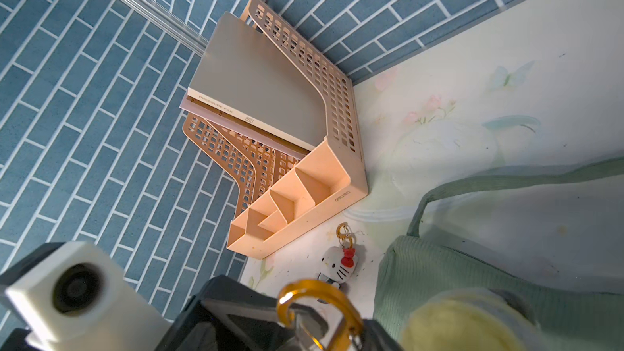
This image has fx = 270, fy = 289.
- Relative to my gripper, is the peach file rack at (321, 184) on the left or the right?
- right
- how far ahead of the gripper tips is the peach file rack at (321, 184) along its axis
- 37.6 centimetres
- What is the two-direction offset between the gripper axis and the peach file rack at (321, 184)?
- right: 7.5 centimetres; down: 14.1 centimetres
